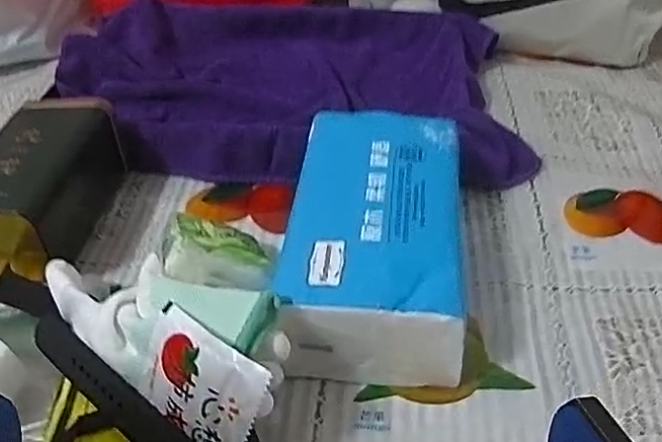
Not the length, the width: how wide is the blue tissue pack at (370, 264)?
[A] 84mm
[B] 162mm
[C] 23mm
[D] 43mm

A

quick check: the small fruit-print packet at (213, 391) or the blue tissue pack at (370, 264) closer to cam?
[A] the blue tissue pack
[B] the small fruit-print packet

B

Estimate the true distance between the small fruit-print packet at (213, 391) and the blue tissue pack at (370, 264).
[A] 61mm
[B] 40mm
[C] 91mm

C

